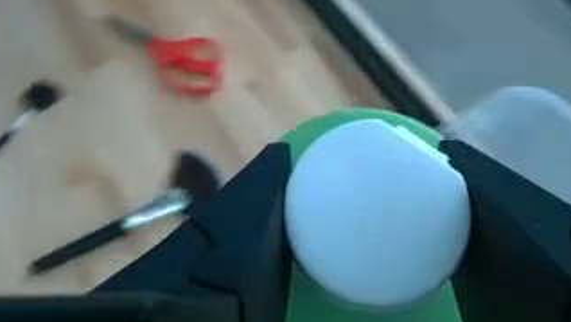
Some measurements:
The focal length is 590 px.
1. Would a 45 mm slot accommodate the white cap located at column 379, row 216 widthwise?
Yes.
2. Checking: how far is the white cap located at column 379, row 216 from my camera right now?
81 mm.
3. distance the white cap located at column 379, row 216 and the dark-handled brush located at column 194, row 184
395 mm.
